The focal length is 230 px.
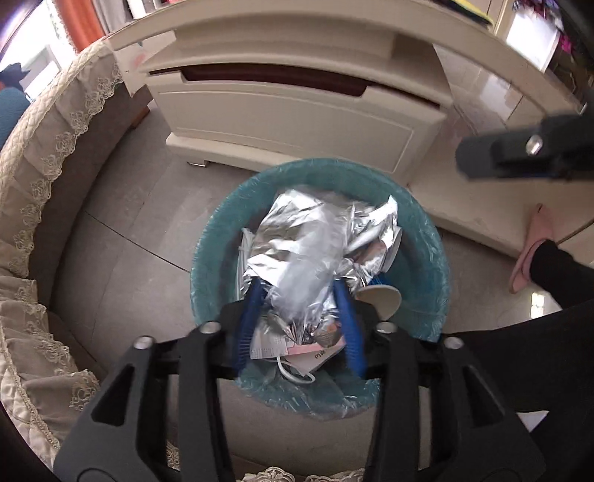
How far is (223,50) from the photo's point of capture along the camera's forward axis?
0.819 ft

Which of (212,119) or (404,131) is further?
(212,119)

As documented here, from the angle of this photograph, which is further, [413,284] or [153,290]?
[153,290]

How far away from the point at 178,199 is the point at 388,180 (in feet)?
1.634

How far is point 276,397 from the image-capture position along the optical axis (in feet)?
0.468

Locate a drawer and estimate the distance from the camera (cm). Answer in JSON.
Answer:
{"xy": [290, 119], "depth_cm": 34.3}

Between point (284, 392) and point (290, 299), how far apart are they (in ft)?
0.344

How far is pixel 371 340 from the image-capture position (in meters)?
0.072

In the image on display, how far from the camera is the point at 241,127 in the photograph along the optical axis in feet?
1.296

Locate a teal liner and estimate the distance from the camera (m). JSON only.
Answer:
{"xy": [427, 241], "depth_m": 0.201}

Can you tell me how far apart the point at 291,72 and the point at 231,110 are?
14.4 cm

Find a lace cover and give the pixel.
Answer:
(45, 167)

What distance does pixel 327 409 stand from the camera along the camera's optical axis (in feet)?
0.440

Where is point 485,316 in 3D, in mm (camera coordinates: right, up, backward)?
(451, -205, -387)

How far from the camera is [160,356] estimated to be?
0.206ft

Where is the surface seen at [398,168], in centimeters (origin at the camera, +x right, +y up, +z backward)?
(17.3, 11.0, -36.0)

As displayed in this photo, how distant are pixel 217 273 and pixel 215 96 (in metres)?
0.307

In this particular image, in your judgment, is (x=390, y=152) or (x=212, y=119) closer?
(x=390, y=152)

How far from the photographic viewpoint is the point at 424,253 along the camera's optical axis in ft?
0.680

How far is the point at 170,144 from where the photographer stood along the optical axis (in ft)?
1.553
